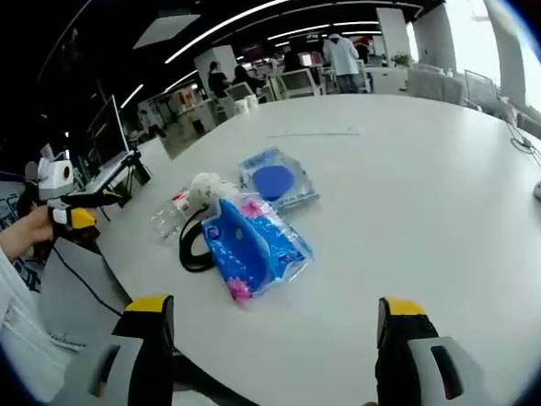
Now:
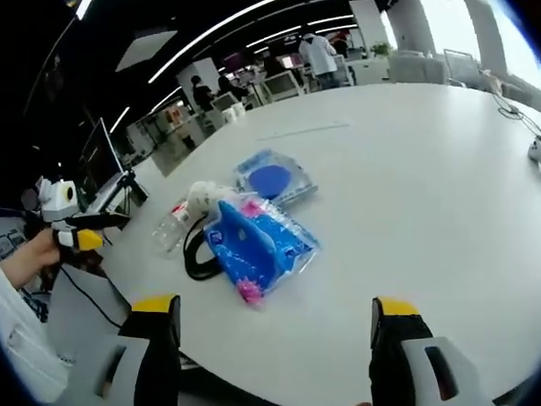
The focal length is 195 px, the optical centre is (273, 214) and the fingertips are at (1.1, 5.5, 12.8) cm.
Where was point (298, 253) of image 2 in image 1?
[291, 261]
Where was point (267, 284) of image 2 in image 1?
[257, 287]
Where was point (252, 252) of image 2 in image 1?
[246, 253]
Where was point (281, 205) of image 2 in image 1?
[280, 209]
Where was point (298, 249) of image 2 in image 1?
[291, 256]
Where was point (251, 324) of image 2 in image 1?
[241, 323]
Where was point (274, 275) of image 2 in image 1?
[265, 279]
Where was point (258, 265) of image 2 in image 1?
[250, 266]
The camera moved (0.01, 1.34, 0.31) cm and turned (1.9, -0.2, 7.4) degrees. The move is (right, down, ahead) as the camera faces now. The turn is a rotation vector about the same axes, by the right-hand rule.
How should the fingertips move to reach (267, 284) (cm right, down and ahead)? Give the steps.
Same point in image 1: (257, 287)
Lens distortion: small
Without the rotation = (257, 287) rotated by (-1.9, 0.2, -7.4) degrees = (268, 296)
Disparity in y = 296 - 284 = 12 px
Pixels from centre = 296 - 214 = 82 px
Depth = (focal length · move down - pixels from centre · move ahead) / disparity = (195 · 1.34 - 82 · 0.31) / 12 = (261.3 - 25.42) / 12 = 235.88 / 12 = 19.7 cm
Right of the camera ≈ -0.7 cm
Down from the camera ≈ 7.5 cm
Offset = (right, down, depth) - fingertips = (-0.7, 7.5, 19.7) - (1.1, 5.5, 12.8) = (-1.8, 2.0, 6.9) cm
Between the fingers? no
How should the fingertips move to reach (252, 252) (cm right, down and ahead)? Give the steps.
Same point in image 1: (246, 253)
Lens distortion: small
Without the rotation = (246, 253) rotated by (-1.9, 0.2, -7.4) degrees = (252, 263)
Disparity in y = 263 - 252 = 11 px
Pixels from centre = 263 - 214 = 49 px
Depth = (focal length · move down - pixels from centre · move ahead) / disparity = (195 · 1.34 - 49 · 0.31) / 11 = (261.3 - 15.19) / 11 = 246.11 / 11 = 22.4 cm
Right of the camera ≈ -2.5 cm
Down from the camera ≈ 4.5 cm
Offset = (right, down, depth) - fingertips = (-2.5, 4.5, 22.4) - (1.1, 5.5, 12.8) = (-3.6, -1.0, 9.6) cm
Between the fingers? no
